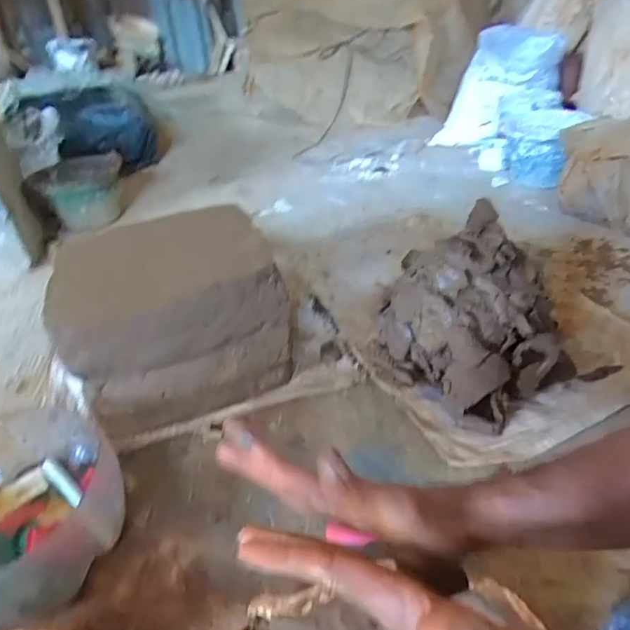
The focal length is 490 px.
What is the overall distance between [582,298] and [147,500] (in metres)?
0.81

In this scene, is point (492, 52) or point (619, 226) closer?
point (619, 226)

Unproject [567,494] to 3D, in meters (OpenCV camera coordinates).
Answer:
(0.160, 0.113, 0.310)

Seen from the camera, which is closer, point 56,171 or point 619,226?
point 619,226

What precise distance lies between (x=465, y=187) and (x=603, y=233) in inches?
18.07

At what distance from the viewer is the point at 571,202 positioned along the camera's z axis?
1126 millimetres

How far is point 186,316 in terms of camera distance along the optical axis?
643mm

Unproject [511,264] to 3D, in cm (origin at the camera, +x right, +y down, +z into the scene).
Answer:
(29.5, -7.6, 73.6)

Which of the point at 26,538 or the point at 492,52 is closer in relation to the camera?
the point at 26,538

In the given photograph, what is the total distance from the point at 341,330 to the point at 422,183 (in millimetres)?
769

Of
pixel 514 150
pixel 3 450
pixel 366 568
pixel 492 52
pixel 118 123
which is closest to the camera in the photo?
pixel 366 568

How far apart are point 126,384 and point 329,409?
29.5cm

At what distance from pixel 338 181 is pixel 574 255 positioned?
0.77 meters

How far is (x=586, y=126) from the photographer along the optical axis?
1145 mm

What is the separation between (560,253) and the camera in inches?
41.25

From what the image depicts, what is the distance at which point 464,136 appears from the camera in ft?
5.50

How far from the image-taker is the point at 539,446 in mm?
669

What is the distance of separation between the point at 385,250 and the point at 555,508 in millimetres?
862

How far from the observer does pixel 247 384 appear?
0.74 meters

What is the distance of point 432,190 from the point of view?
1454 mm

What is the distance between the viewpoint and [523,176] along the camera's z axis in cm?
134.7

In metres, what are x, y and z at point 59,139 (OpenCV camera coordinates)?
(-0.763, -0.525, 1.482)

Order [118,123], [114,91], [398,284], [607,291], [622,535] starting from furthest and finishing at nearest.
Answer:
[114,91], [118,123], [607,291], [398,284], [622,535]
